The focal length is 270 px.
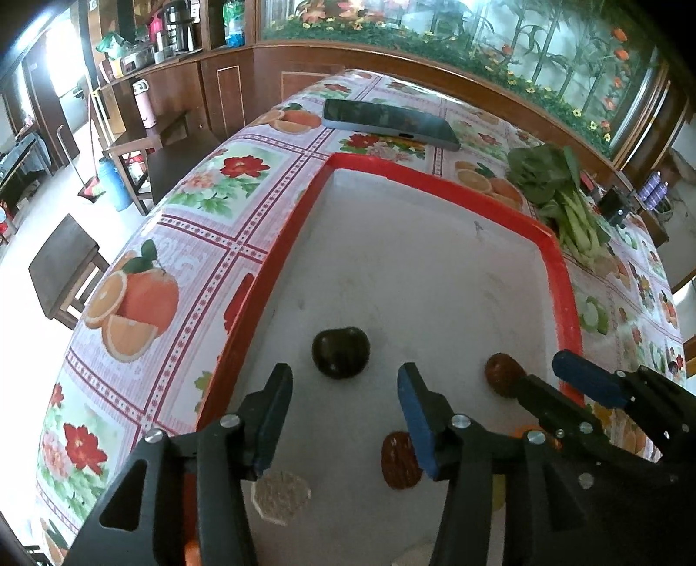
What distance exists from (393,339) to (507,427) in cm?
9.3

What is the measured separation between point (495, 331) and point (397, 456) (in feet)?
0.342

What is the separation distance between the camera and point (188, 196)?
17.4cm

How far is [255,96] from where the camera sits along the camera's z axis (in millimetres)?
941

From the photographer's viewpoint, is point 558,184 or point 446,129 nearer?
point 558,184

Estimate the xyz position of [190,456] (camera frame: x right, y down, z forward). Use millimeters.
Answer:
(-45, 46, 59)

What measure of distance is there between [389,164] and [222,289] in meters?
0.145

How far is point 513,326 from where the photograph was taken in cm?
15.9

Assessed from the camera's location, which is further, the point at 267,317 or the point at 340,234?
the point at 340,234

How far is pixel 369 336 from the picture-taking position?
0.477 ft

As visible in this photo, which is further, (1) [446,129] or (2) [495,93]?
(2) [495,93]

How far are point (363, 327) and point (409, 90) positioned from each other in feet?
1.420

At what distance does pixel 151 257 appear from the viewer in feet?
0.478

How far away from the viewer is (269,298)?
14.1 cm

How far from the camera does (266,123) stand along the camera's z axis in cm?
23.5

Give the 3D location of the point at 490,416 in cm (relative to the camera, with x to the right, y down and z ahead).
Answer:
(8.6, 6.9, 13.0)

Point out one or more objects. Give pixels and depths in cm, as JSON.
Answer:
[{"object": "tray", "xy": [561, 278], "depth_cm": 15.9}, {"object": "dark plum", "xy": [342, 350], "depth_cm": 12.1}]

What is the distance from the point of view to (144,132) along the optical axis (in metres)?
0.766
